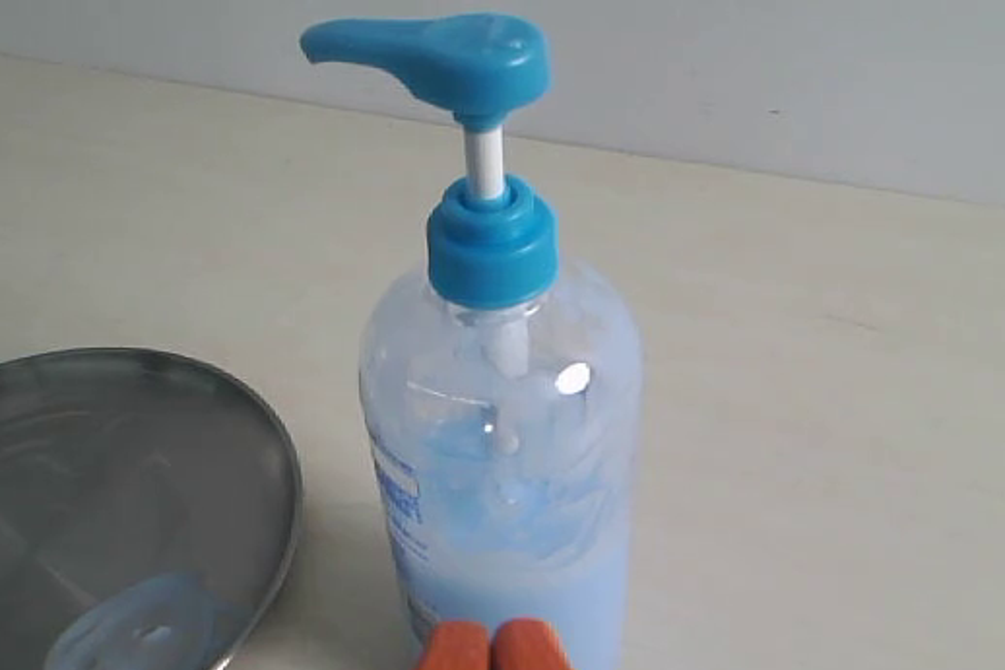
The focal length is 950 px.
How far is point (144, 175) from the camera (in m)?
0.689
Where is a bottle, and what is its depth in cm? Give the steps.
Location: (501, 354)
Edge pixels: (359, 373), (632, 326)
Span in the image = sqrt((632 - 359)**2 + (373 - 326)**2) = 277 px
Real span ~ 8.1 cm
Depth = focal length * real span / span in the image = 950 * 8.1 / 277 = 27.8 cm
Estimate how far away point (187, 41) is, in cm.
74.6
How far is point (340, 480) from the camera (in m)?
0.482
